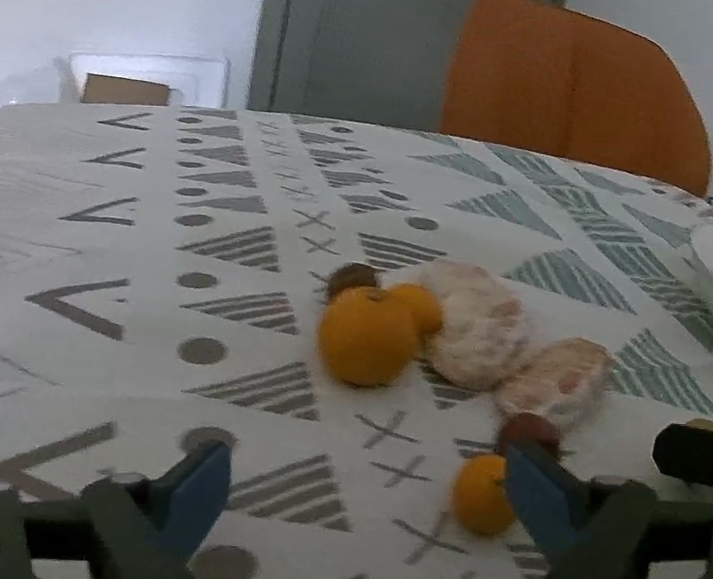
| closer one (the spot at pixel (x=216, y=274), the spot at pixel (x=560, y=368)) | the spot at pixel (x=560, y=368) |
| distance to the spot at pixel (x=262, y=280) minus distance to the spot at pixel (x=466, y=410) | 4.8 centimeters |
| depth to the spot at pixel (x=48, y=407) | 18.1 centimeters |
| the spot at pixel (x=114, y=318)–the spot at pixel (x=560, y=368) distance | 18.2 centimeters |
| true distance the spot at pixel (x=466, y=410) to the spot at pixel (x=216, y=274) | 12.7 centimeters |
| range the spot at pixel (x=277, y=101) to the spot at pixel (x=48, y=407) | 159.6 centimeters |
